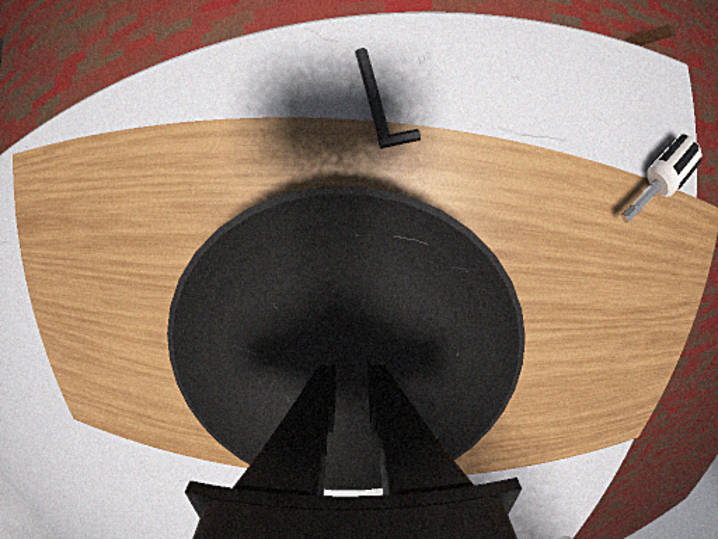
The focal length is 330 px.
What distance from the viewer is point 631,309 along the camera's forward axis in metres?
0.174

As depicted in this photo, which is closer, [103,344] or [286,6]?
[103,344]

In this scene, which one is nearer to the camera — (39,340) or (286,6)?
(39,340)

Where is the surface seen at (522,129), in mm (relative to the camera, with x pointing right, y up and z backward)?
(82, 70, -142)

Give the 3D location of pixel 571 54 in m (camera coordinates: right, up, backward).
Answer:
(0.117, 0.118, -0.127)

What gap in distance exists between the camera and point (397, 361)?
0.572 feet

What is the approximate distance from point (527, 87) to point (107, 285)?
266mm

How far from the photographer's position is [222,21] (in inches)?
32.76

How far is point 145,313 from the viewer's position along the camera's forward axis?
0.555 ft

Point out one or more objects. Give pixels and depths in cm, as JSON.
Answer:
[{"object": "screwdriver", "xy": [668, 171], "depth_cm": 12.5}, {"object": "hex key", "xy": [377, 107], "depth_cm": 13.4}, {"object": "bowl", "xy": [349, 315], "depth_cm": 16.6}]

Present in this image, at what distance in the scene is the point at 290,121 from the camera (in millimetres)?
140

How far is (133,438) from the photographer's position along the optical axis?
20.5 cm

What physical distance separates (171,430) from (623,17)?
1.843m

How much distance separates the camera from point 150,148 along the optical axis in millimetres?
141

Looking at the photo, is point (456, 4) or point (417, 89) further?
point (456, 4)

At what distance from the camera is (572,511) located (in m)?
0.258

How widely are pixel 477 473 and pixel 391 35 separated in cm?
29.7

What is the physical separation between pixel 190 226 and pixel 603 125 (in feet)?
0.772
